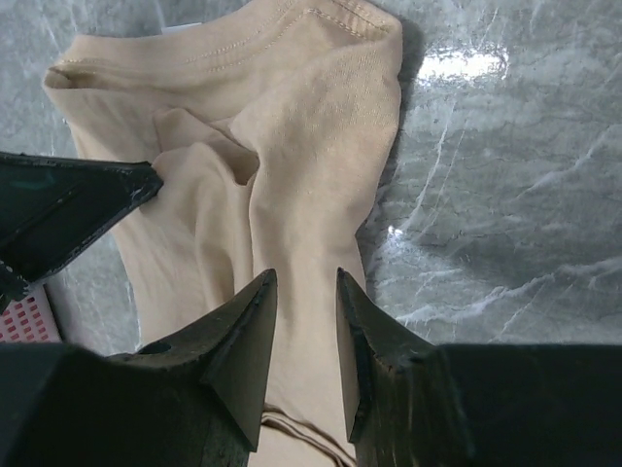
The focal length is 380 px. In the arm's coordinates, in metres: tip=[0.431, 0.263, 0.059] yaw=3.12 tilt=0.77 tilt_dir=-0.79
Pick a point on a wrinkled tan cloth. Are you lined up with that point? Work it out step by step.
Wrinkled tan cloth: at (262, 109)
Where the gripper would land if lowered vertically: (343, 254)
Error right in the picture: about -0.026 m
Error up in the picture: about 0.061 m
Picture right, in the arm's axes = (cos(yaw), sin(yaw)) = (cos(3.12), sin(3.12)) = (-1.000, 0.022)
Picture up, in the arm's axes = (-sin(yaw), cos(yaw)) = (-0.022, -1.000)
Move = error right * picture right + error up * picture up = -0.026 * (-1.000, 0.022) + 0.061 * (-0.022, -1.000) = (0.025, -0.062) m
New position = tip + move = (0.431, 0.263) + (0.025, -0.062) = (0.456, 0.201) m
Distance to move = sqrt(0.025^2 + (-0.062)^2) = 0.067 m
Lined up (within 0.02 m)? 0.067 >= 0.02, so no
